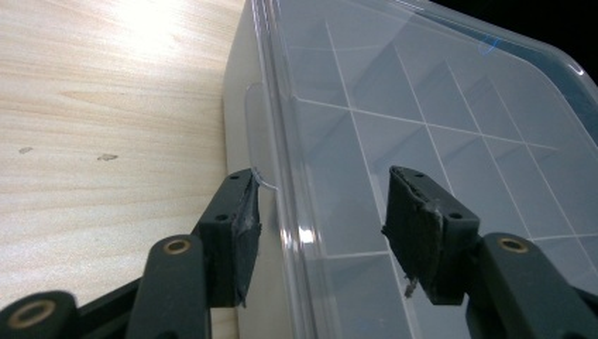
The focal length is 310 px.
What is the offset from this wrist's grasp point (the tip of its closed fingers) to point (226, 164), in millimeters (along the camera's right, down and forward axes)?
(-54, -9, 74)

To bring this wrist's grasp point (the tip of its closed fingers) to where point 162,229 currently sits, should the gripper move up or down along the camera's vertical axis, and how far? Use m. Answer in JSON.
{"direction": "down", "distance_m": 0.024}

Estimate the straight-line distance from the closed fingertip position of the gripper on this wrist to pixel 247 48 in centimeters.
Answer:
7.2

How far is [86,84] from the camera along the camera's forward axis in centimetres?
16.9

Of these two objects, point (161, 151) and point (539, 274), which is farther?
point (161, 151)

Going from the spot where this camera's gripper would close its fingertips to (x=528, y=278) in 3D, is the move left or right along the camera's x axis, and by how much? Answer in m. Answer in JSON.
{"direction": "right", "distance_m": 0.032}

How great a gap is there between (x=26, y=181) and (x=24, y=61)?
6.9 cm

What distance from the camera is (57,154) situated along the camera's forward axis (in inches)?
5.79

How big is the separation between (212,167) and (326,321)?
5.12 inches

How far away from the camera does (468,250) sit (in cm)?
7.1

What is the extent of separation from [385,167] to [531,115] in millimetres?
156

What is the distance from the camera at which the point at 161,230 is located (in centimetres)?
15.4

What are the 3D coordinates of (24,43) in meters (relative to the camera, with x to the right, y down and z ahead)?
(-0.147, -0.068, 0.164)

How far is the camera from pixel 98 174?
152 millimetres

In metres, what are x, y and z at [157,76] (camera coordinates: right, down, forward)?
(-0.089, -0.058, 0.193)

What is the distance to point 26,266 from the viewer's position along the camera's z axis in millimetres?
124

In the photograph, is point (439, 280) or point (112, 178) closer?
point (439, 280)

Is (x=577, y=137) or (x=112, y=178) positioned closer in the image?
(x=112, y=178)

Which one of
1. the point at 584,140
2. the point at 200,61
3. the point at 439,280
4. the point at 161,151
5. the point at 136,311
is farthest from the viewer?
the point at 584,140

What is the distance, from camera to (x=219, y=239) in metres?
0.069

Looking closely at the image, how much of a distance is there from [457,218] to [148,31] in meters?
0.219

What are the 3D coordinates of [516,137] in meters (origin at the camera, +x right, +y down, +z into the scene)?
(0.191, -0.027, 0.263)

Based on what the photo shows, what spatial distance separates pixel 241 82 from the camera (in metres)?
0.153

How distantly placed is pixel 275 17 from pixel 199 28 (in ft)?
0.444

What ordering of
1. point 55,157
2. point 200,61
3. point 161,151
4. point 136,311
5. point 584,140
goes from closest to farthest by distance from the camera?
1. point 136,311
2. point 55,157
3. point 161,151
4. point 200,61
5. point 584,140

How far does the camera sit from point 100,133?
0.161 metres

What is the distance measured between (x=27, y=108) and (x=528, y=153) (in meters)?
0.350
